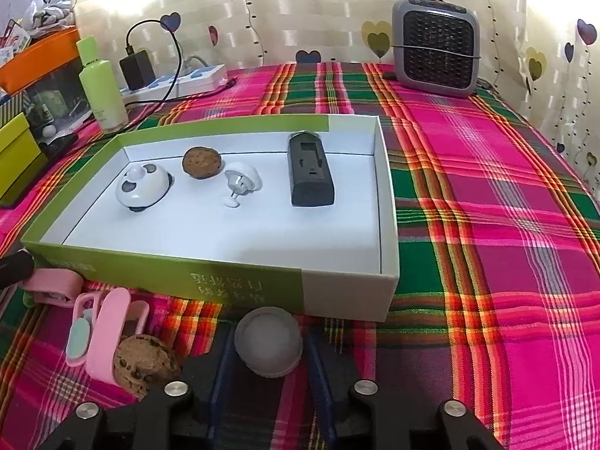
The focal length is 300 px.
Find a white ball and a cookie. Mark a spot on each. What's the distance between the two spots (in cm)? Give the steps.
White ball: at (268, 341), depth ≈ 11.6 cm
Cookie: at (201, 162), depth ≈ 20.9 cm
Offset in the image plane ≈ 11.4 cm
Depth offset = 20.9 - 11.6 = 9.3 cm
Straight-line distance = √(offset in the image plane² + depth offset²) = √(11.4² + 9.3²) = 14.7 cm
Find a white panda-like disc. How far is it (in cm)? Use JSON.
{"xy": [141, 189], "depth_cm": 20.6}
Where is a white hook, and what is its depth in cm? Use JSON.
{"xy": [243, 184], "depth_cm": 19.0}
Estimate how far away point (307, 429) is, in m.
0.104
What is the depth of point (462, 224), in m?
0.156
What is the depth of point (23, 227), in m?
0.248
